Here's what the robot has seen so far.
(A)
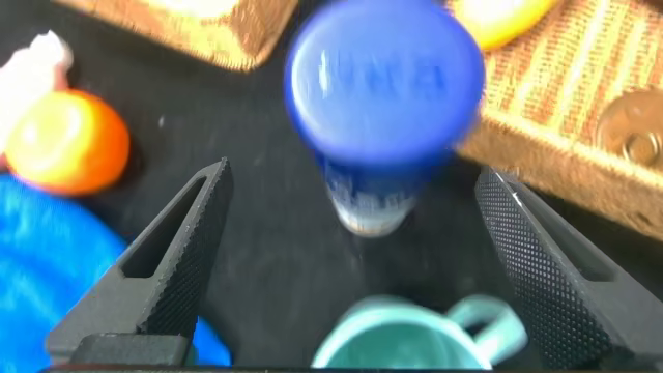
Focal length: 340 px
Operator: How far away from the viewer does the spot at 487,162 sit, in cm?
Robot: 23.9
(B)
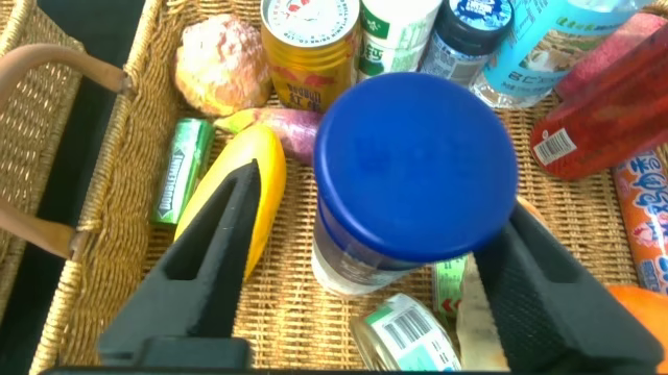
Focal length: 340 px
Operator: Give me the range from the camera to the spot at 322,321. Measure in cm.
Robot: 23.8
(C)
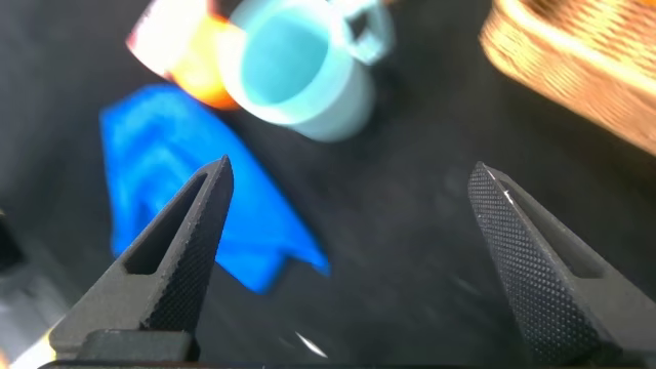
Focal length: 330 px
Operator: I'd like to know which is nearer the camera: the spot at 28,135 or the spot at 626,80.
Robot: spot at 626,80
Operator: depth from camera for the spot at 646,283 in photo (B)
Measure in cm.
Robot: 23.8
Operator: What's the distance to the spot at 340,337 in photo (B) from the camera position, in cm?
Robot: 23.4
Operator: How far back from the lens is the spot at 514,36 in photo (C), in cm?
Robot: 20.1
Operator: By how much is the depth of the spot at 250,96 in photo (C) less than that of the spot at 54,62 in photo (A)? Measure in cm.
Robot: 6.5
